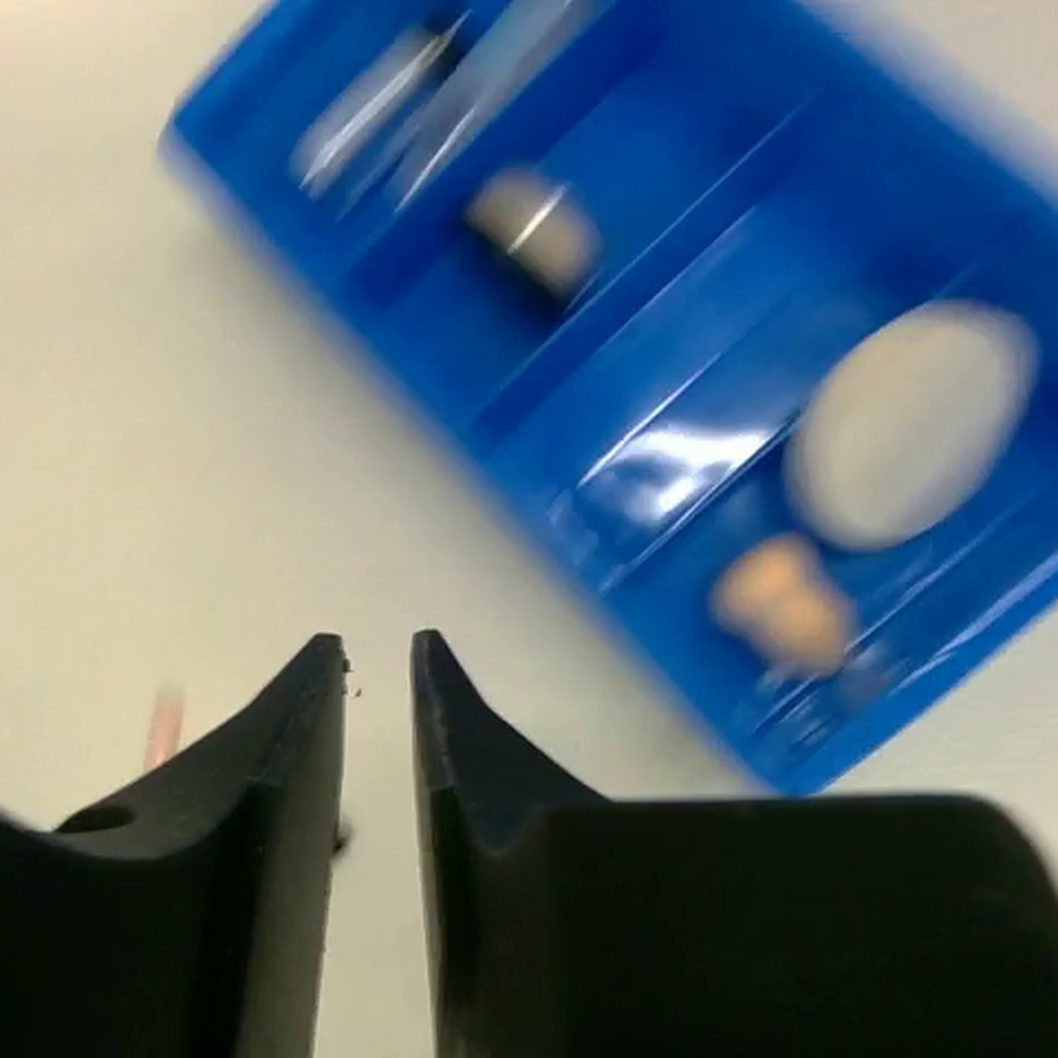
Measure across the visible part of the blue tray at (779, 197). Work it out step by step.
Real size ~ 19.5 cm
Edge pixels: (483, 474), (899, 86)
Size in the image = sqrt((899 - 483)**2 + (474 - 86)**2) = 569 px
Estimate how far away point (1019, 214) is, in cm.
28.9
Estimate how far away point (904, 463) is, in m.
0.299
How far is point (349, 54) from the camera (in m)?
0.364
